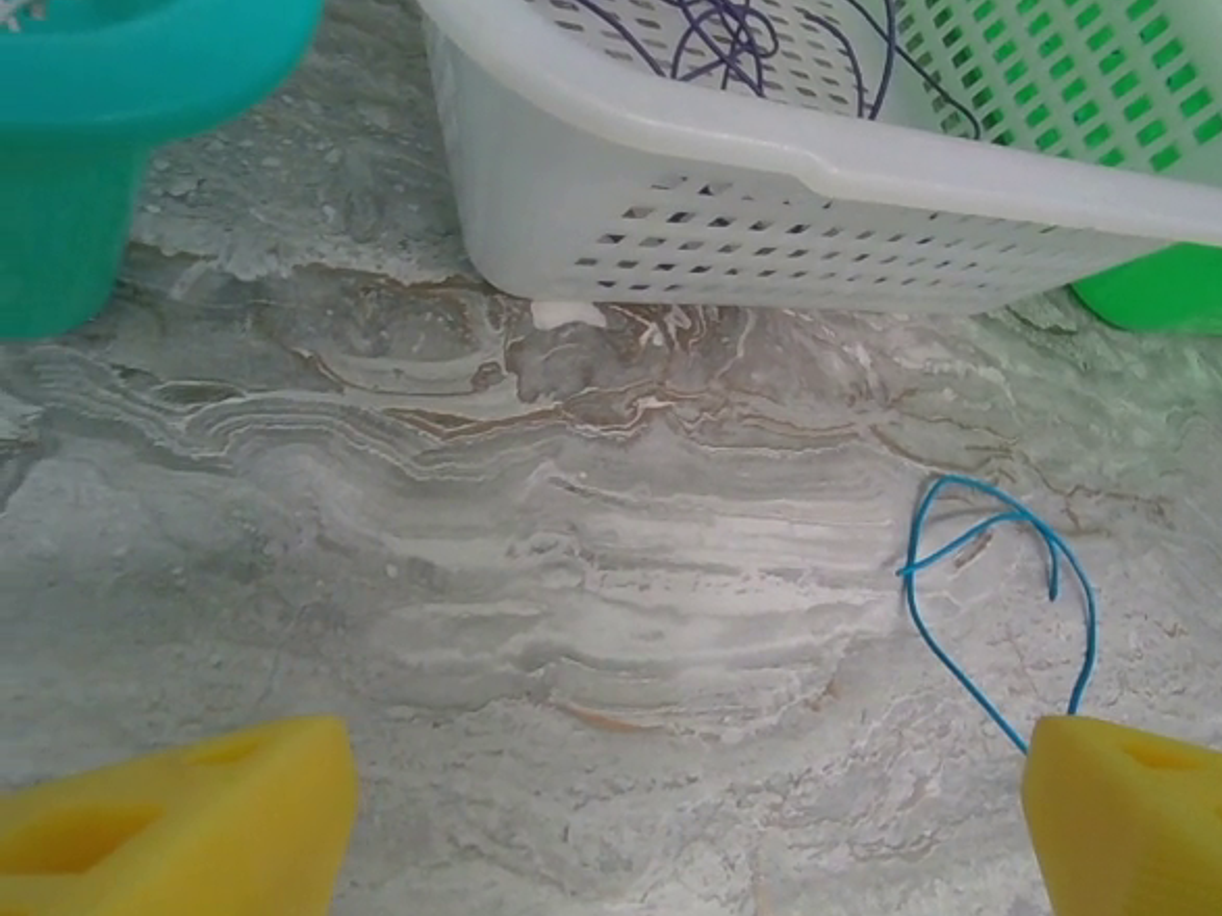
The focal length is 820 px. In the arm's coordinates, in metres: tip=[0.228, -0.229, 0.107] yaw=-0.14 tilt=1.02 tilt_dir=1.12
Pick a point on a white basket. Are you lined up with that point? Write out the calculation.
White basket: pixel (613, 182)
Going straight down, the gripper lands at: (488, 824)
Error right in the picture ≈ -0.007 m, after correcting for the viewing angle (in raw pixels, the point is right of the landing spot)
Error up in the picture ≈ 0.105 m
Picture right, in the arm's axes = (cos(yaw), sin(yaw)) = (cos(-0.14), sin(-0.14)) = (0.990, -0.140)
Picture up, in the arm's axes = (-sin(yaw), cos(yaw)) = (0.140, 0.990)
Move = error right × picture right + error up × picture up = -0.007 × (0.990, -0.140) + 0.105 × (0.140, 0.990) = (0.008, 0.105) m
New position = tip + move = (0.228, -0.229) + (0.008, 0.105) = (0.236, -0.124) m
Length of the move = √(0.008² + 0.105²) = 0.105 m
Lined up (within 0.02 m)? 0.105 ≥ 0.02, so no
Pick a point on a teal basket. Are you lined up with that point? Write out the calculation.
Teal basket: pixel (136, 63)
Going straight down, the gripper lands at: (488, 824)
Error right in the picture ≈ -0.072 m
Error up in the picture ≈ 0.064 m
Picture right, in the arm's axes = (cos(yaw), sin(yaw)) = (cos(-0.14), sin(-0.14)) = (0.990, -0.140)
Picture up, in the arm's axes = (-sin(yaw), cos(yaw)) = (0.140, 0.990)
Move = error right × picture right + error up × picture up = -0.072 × (0.990, -0.140) + 0.064 × (0.140, 0.990) = (-0.062, 0.073) m
New position = tip + move = (0.228, -0.229) + (-0.062, 0.073) = (0.166, -0.156) m
Length of the move = √((-0.062)² + 0.073²) = 0.096 m
Lined up (within 0.02 m)? 0.096 ≥ 0.02, so no
